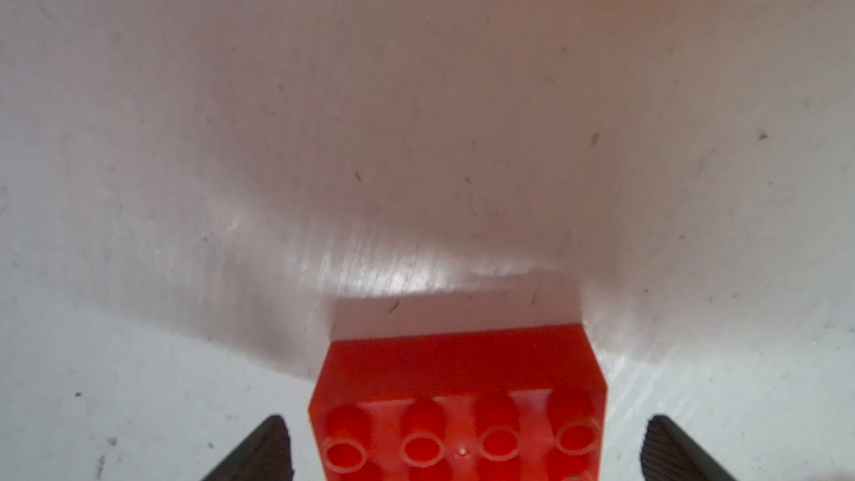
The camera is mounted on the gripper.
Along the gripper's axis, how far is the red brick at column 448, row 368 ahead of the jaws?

0.009 metres

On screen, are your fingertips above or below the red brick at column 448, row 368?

below

